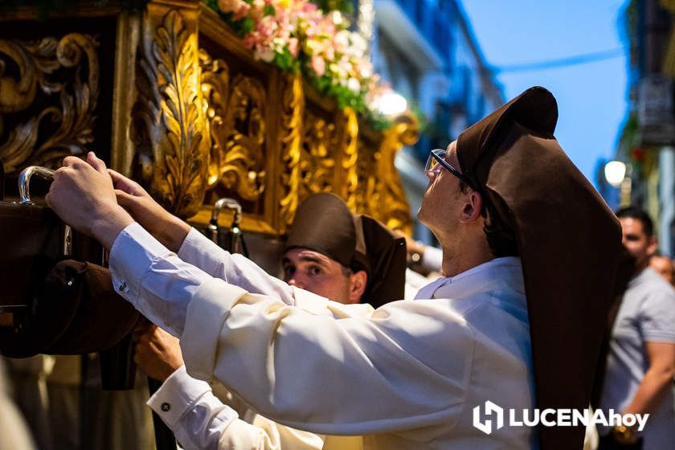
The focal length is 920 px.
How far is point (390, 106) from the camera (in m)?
4.746
